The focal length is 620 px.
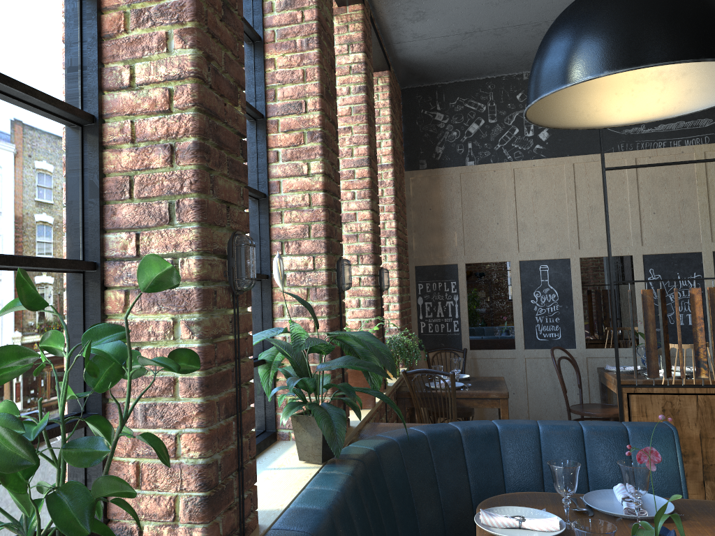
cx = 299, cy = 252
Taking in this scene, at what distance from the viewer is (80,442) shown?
0.98 metres

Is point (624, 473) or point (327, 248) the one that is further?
point (327, 248)

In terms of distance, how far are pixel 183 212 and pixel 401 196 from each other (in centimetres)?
410

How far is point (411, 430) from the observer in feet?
8.56

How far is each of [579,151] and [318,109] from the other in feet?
11.8

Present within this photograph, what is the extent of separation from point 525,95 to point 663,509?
4.68m

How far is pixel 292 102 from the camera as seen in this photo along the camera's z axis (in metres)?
2.61

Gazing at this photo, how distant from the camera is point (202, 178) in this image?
4.52ft

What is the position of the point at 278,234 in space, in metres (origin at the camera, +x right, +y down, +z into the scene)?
(-0.09, -0.07, 2.59)

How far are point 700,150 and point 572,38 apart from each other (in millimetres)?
4492

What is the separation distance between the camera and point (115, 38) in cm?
146

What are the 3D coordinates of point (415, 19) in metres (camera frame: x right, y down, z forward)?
(0.82, -1.64, 4.33)

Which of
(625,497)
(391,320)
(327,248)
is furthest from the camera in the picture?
(391,320)

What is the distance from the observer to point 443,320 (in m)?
5.52

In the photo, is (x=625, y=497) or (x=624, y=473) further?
(x=625, y=497)

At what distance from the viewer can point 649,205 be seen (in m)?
5.12

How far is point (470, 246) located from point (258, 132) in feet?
11.0

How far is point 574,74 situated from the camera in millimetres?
1397

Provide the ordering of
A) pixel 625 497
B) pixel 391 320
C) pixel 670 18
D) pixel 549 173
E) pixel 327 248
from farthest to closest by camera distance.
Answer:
1. pixel 549 173
2. pixel 391 320
3. pixel 327 248
4. pixel 625 497
5. pixel 670 18

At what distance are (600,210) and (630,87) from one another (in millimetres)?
3821

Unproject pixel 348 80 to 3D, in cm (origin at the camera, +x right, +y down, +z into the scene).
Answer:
(30, -106, 380)

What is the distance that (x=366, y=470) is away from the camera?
2.19 m

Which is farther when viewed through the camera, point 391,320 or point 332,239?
point 391,320
